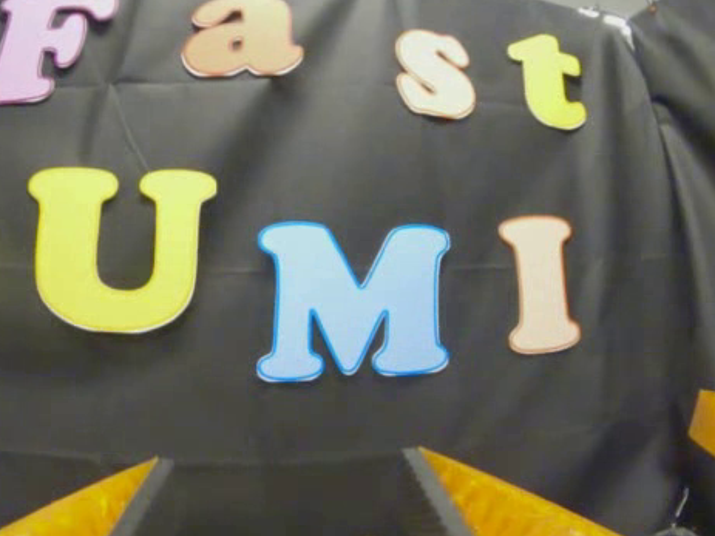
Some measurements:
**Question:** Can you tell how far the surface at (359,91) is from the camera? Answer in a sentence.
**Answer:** Seen from the camera, the surface at (359,91) lies at a depth of 93.0 centimeters.

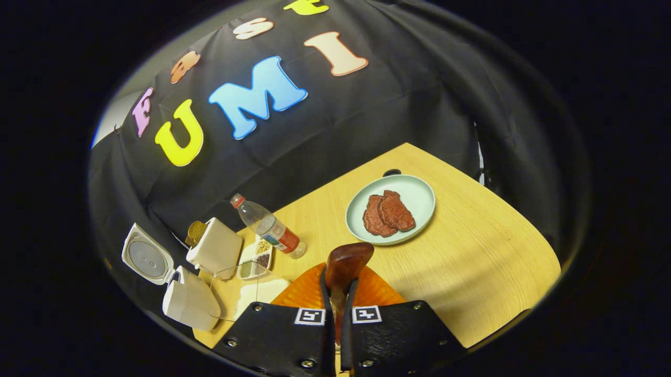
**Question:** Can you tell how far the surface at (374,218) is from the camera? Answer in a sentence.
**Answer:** Seen from the camera, the surface at (374,218) lies at a depth of 35.7 centimeters.

